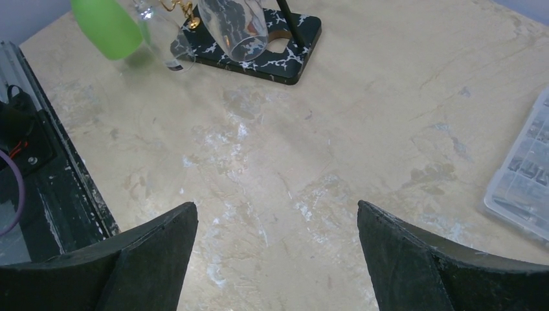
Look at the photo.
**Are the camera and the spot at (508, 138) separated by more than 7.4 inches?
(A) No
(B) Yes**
(B)

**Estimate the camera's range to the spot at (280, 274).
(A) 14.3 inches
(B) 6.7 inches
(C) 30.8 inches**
(A)

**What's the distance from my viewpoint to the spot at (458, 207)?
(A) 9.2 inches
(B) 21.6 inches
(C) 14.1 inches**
(C)

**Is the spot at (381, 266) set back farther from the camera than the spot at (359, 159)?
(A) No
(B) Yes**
(A)

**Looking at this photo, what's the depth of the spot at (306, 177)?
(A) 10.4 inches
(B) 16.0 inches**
(B)

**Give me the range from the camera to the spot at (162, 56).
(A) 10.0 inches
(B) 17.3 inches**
(B)

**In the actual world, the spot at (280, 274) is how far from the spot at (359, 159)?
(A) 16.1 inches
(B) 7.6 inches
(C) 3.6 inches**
(B)

